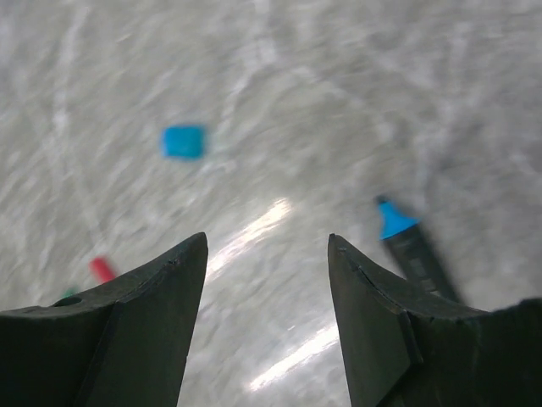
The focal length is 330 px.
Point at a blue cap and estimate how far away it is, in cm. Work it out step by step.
Position in the image: (183, 142)
Opposite edges: (162, 142), (204, 142)
Span in the image = 204 − 162 = 42 px
Physical span ≈ 3.5 cm
Depth = focal length × physical span / span in the image = 330 × 3.5 / 42 = 27.5 cm
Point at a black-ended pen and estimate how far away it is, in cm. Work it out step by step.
Position in the image: (403, 237)
Opposite edges: (396, 262), (429, 244)
Span in the image = √((429 − 396)² + (262 − 244)²) = 38 px
Physical span ≈ 2.4 cm
Depth = focal length × physical span / span in the image = 330 × 2.4 / 38 = 20.8 cm
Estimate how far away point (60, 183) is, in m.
0.325
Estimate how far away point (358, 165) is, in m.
0.237
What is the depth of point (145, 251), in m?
0.299
